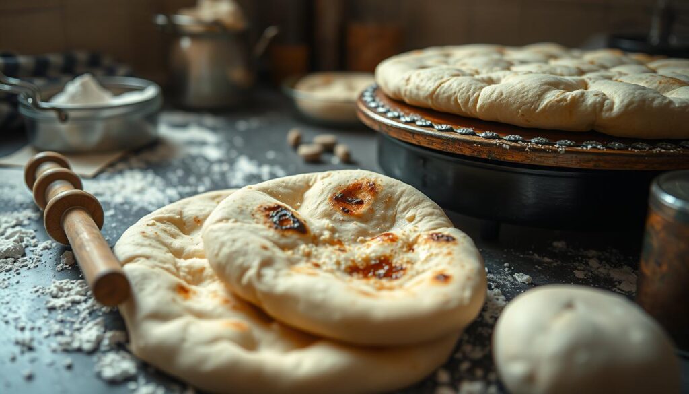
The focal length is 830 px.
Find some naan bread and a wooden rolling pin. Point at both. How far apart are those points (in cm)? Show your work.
Naan bread: at (348, 257), depth ≈ 55.3 cm
Wooden rolling pin: at (77, 223), depth ≈ 60.1 cm
Difference across the image ≈ 19.8 cm
Depth difference = 60.1 - 55.3 = 4.8 cm
Distance = √(difference across the image² + depth difference²) = √(19.8² + 4.8²) = 20.4 cm
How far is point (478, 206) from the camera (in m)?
0.641
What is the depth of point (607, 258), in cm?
64.7
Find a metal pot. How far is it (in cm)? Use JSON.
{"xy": [210, 61], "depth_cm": 104.0}
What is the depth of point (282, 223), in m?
0.565
